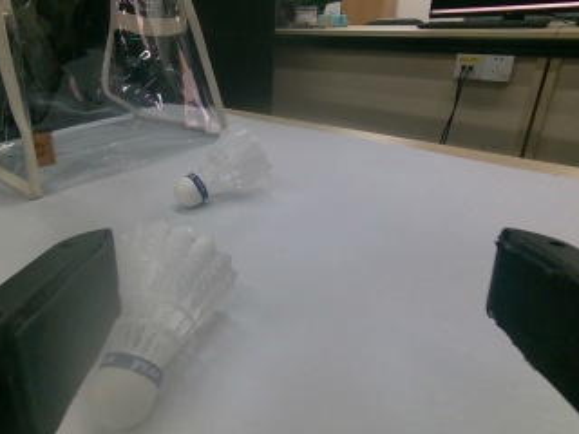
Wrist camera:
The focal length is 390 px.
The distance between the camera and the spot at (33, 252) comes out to 26.6 centimetres.
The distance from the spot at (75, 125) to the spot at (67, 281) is 36.8 centimetres.
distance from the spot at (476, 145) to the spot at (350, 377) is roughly 141.6 centimetres
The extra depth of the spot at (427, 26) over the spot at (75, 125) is 102.3 centimetres.
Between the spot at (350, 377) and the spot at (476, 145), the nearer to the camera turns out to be the spot at (350, 377).
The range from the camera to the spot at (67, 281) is 6.9 centimetres.
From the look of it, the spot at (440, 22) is 139.8 centimetres from the camera.
